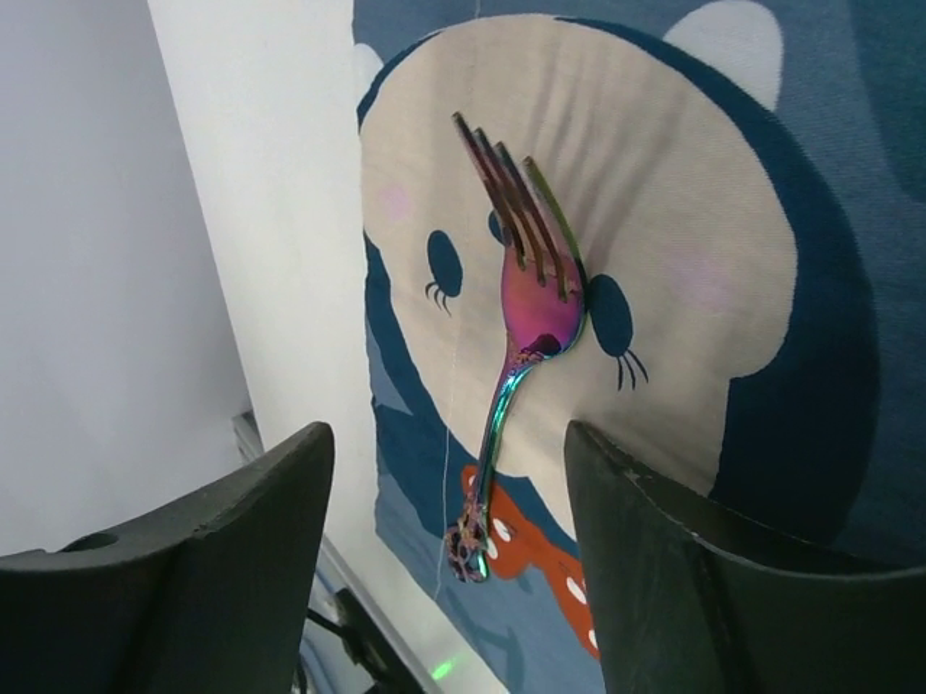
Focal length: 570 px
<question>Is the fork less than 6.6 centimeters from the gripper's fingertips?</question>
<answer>Yes</answer>
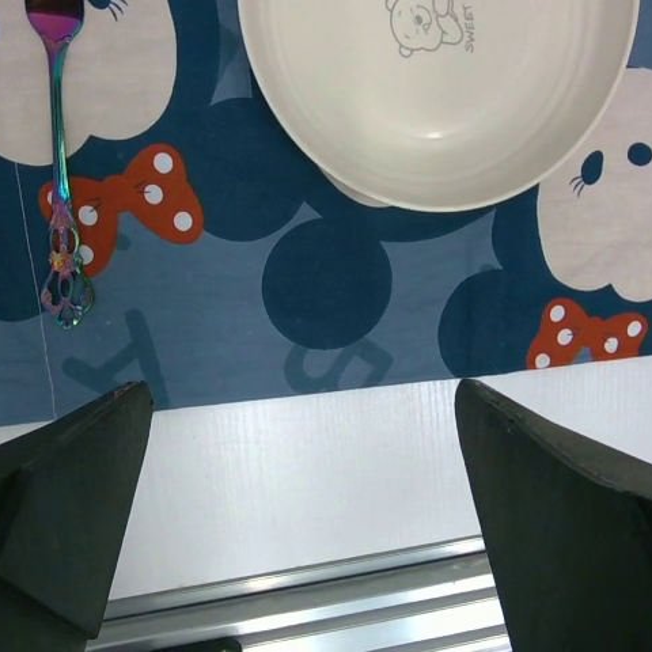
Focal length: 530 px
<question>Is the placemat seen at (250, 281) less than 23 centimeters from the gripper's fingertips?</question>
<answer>Yes</answer>
